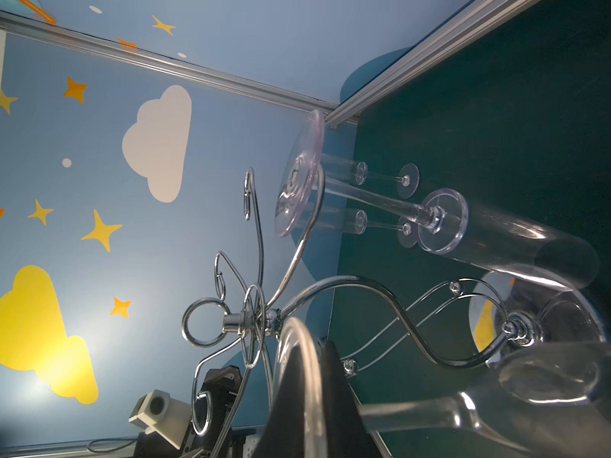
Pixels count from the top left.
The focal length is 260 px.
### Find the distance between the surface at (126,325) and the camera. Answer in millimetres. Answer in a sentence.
The camera sees the surface at (126,325) at a depth of 765 mm.

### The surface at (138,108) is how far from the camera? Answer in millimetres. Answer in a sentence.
By my estimate, the surface at (138,108) is 695 mm from the camera.

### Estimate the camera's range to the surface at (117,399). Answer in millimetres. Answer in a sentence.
The surface at (117,399) lies at roughly 786 mm from the camera.

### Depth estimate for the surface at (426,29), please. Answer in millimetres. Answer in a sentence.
By my estimate, the surface at (426,29) is 418 mm from the camera.

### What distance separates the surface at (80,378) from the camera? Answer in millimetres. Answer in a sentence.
Seen from the camera, the surface at (80,378) lies at a depth of 752 mm.

